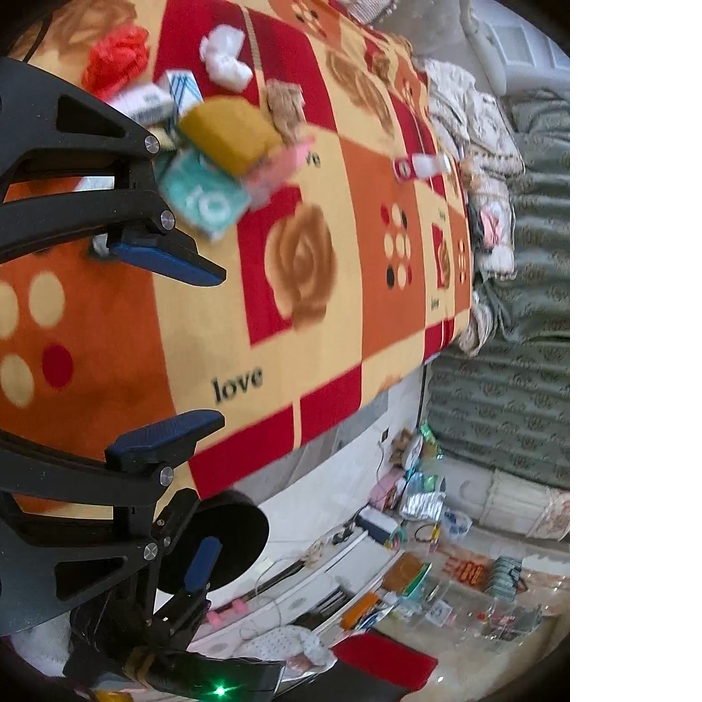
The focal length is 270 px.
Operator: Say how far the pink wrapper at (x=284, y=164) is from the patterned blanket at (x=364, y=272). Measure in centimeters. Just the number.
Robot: 22.9
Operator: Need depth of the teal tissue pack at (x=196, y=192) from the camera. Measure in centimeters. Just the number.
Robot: 17.2
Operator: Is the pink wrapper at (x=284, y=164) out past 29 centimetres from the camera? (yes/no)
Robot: no
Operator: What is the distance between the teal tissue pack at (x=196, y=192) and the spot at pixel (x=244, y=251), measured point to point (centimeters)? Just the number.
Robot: 7.4
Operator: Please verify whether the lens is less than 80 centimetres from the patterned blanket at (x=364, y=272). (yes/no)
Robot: yes
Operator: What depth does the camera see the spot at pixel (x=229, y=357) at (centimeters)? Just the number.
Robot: 24.2
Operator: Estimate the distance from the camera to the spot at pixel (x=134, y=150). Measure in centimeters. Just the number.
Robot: 5.5
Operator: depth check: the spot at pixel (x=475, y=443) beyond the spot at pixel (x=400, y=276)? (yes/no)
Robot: yes
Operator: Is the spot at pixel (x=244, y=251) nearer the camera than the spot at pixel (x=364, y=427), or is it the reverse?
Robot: spot at pixel (x=244, y=251)
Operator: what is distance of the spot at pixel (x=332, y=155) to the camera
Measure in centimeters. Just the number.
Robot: 28.5
